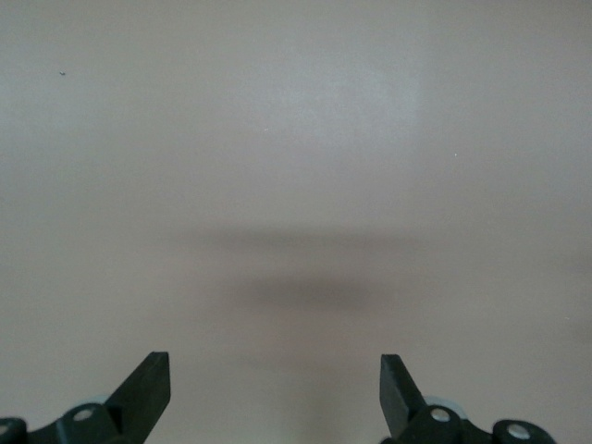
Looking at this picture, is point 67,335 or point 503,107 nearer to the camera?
point 503,107

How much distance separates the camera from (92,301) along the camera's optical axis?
57.9 cm

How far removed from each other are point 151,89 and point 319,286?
38.0cm

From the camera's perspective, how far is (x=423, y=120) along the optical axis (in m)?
0.497

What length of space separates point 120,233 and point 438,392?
565mm

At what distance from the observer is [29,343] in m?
0.600

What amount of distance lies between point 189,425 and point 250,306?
9.78 inches

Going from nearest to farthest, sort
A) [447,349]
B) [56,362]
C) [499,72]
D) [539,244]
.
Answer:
[499,72] → [539,244] → [447,349] → [56,362]

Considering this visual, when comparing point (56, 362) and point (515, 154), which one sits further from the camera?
point (56, 362)

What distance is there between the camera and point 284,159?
518mm

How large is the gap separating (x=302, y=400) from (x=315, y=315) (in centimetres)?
15.4

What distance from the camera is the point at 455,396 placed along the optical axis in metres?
0.573

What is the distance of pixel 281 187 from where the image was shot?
52.6 cm

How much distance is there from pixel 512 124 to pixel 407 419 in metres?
0.500

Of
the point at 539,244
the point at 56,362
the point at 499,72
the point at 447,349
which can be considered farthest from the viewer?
the point at 56,362

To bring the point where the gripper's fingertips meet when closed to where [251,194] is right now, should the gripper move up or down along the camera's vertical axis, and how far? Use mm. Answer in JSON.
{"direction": "up", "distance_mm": 108}

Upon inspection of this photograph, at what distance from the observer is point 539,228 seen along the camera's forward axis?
515 mm

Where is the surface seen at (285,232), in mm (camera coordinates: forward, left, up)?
(539, 20, -10)

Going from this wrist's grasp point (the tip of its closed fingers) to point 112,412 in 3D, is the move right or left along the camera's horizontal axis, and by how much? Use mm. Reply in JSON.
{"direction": "left", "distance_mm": 49}

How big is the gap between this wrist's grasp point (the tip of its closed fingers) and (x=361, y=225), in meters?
0.385

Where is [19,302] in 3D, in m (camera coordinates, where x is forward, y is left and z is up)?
(0.587, 0.461, -0.127)

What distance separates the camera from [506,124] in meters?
0.491

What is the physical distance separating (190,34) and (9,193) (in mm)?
373

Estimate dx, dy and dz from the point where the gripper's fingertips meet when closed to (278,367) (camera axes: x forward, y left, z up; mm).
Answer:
(418, 22, -168)

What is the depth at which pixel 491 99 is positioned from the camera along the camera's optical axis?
48.6cm

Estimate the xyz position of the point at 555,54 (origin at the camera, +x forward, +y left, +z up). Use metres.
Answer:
(0.471, -0.339, 0.227)
